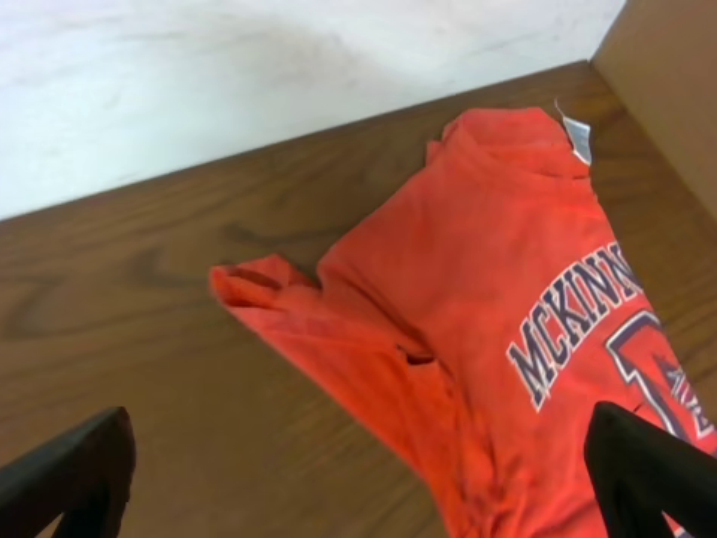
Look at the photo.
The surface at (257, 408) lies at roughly 32.6 cm from the camera.
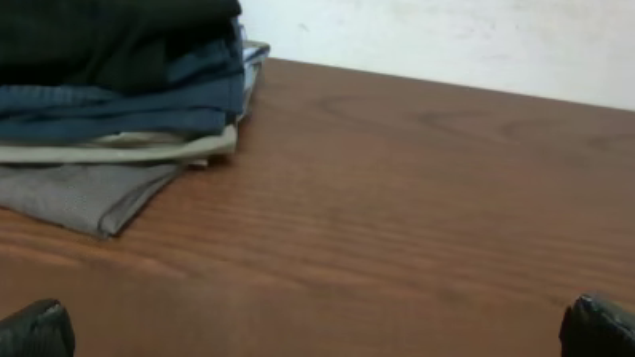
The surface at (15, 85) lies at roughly 33.6 cm from the camera.
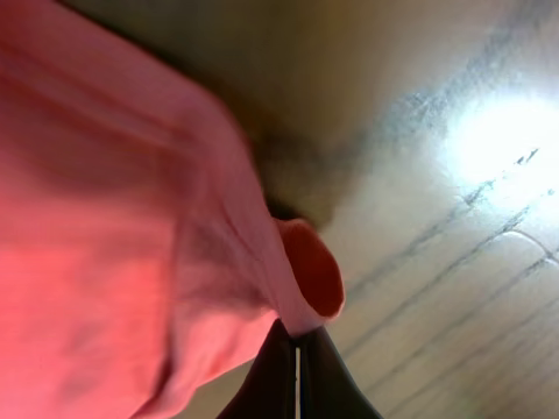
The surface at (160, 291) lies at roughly 11.1 cm from the camera.
